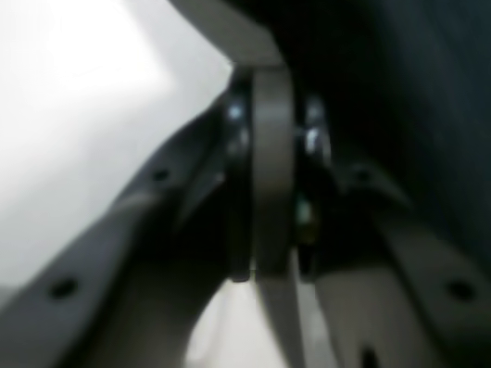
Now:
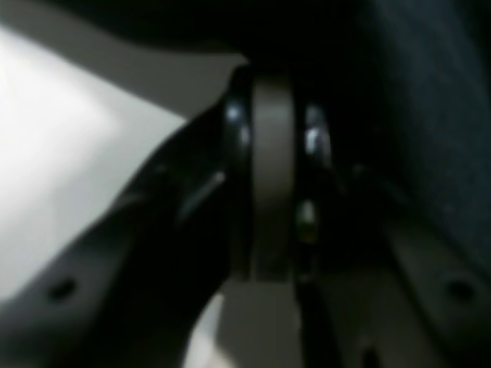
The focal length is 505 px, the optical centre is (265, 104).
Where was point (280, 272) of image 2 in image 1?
on the gripper
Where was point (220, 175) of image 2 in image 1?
on the gripper
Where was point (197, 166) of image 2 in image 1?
on the gripper
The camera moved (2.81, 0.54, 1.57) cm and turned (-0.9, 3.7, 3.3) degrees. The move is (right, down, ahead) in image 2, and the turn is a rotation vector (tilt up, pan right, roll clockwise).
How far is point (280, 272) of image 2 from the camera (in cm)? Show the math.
Same point in image 1: it moves with the camera, so can't triangulate
Depth by eye ≈ 9.6 cm
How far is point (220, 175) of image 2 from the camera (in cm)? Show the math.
Same point in image 1: it moves with the camera, so can't triangulate
Depth by eye ≈ 8.8 cm
